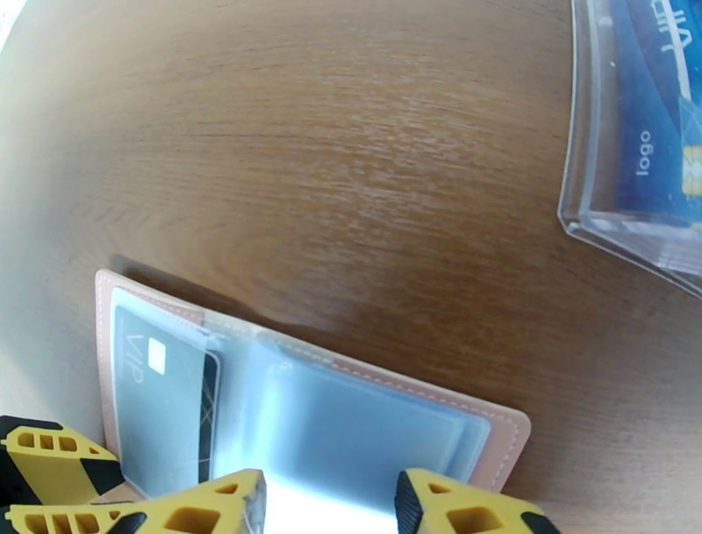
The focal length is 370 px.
What's farther from the viewpoint: point 580,205 or point 297,375? point 297,375
What's farther from the viewpoint: point 560,286 or point 208,152? point 208,152
What's farther from the viewpoint: point 507,97 or point 261,90? point 261,90
The table at 351,131 is how far from the camera? (Unit: mm) A rough figure will do. 96
What's the 3D distance the table at 351,131 to point 507,97? (Unit: mm) A rough figure will do. 45
Where along the depth axis is point 446,166, counting from the camera? (Unit: mm) A rough figure will do. 90
